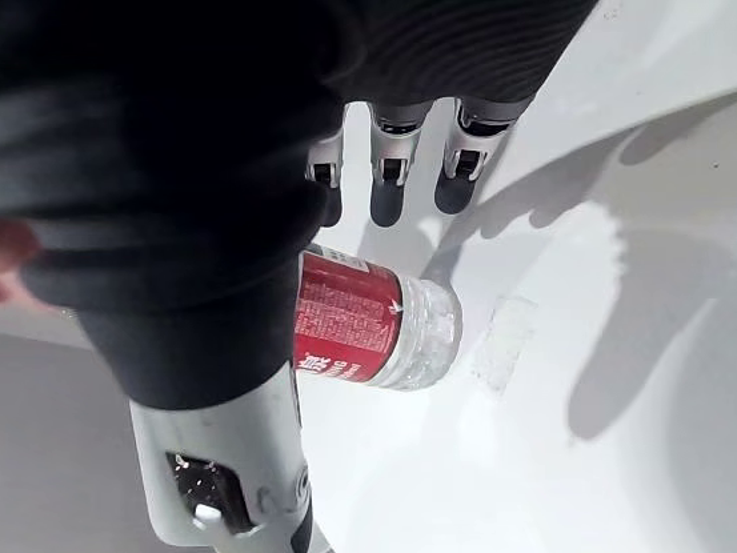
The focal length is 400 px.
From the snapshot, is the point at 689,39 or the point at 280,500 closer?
the point at 280,500

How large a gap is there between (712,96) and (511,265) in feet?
0.253

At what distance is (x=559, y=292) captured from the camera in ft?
0.482

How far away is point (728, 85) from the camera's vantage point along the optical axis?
0.120 meters

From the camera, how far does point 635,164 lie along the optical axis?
0.138 m

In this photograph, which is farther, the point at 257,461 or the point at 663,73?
the point at 663,73

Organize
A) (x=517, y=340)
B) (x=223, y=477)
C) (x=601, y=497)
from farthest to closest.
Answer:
(x=517, y=340) > (x=601, y=497) > (x=223, y=477)

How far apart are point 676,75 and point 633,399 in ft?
0.331

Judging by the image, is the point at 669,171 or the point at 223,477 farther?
the point at 669,171

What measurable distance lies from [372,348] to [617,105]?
0.123 metres

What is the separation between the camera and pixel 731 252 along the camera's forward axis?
0.108 metres

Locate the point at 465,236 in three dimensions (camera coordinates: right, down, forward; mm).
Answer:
(46, -19, 200)

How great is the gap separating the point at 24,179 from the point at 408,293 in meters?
0.146

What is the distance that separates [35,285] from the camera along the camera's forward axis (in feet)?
0.143

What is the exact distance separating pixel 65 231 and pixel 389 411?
18.6cm

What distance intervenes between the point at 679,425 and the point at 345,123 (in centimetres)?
34.4

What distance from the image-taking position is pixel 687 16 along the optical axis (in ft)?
0.447

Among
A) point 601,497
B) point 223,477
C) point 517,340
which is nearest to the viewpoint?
point 223,477

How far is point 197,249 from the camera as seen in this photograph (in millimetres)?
43

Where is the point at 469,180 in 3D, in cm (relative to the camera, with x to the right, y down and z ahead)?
(3.7, -3.5, 15.3)

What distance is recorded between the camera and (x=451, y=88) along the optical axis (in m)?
0.076

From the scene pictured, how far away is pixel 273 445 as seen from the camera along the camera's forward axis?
0.196 ft

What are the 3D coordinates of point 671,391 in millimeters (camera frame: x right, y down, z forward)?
(78, 30, 110)
